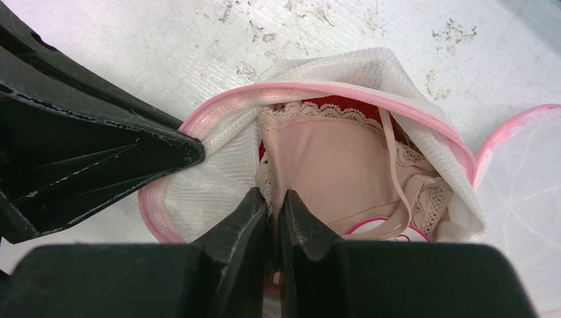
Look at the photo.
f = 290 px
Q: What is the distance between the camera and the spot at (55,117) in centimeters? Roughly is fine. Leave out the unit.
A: 10
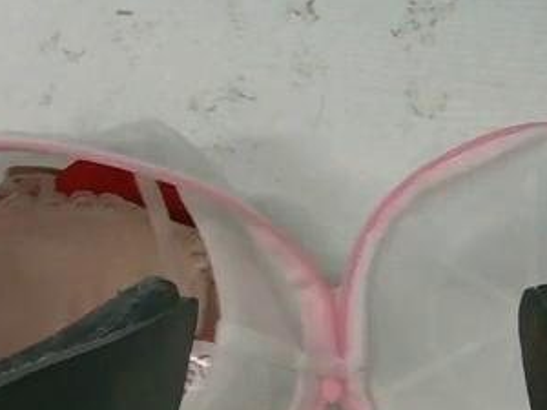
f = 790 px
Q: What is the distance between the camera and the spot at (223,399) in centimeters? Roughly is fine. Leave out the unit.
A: 33
